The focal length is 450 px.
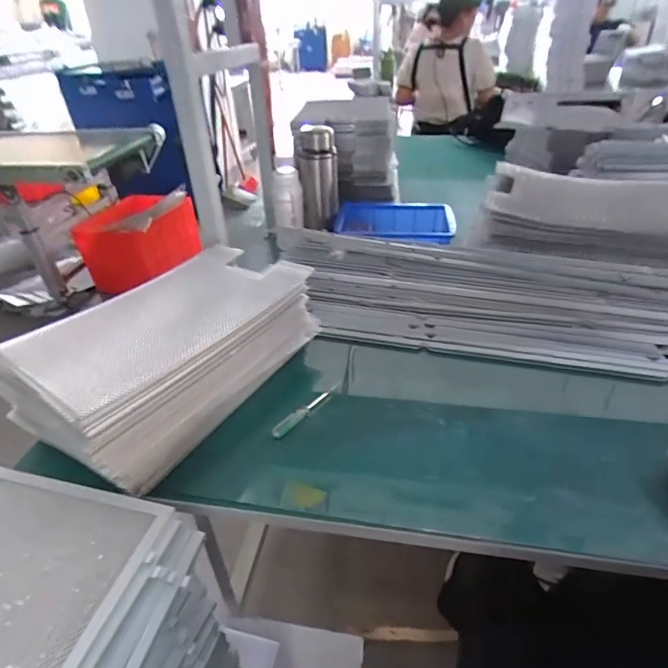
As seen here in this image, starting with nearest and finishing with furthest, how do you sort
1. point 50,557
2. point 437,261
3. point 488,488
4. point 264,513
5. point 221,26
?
1. point 50,557
2. point 264,513
3. point 488,488
4. point 437,261
5. point 221,26

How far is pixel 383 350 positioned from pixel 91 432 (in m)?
0.438

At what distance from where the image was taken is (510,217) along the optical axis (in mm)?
793

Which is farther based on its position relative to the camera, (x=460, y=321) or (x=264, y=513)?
(x=460, y=321)

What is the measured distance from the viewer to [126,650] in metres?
0.373

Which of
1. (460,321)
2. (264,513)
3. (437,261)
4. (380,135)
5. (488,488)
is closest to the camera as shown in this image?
(264,513)

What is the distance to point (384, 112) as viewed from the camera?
1362mm

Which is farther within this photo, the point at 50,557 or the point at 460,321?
the point at 460,321

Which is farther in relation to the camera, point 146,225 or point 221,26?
point 146,225

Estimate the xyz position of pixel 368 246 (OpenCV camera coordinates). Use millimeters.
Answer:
(67, -171, 878)

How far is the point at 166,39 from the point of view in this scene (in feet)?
2.048

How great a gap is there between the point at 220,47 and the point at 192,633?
40.63 inches

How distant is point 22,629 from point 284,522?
0.757ft

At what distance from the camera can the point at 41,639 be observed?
1.142 feet

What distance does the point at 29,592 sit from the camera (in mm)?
379

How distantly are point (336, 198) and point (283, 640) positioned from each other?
3.205 ft

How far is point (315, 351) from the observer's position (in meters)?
0.748

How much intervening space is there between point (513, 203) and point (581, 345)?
297 millimetres

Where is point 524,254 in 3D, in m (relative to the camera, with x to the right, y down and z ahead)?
(0.334, -0.139, 0.789)

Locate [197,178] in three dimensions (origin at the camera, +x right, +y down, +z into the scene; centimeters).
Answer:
(-22.6, -25.8, 74.8)

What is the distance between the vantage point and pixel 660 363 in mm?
634

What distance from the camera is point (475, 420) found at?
2.078 feet

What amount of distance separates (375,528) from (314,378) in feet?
1.116
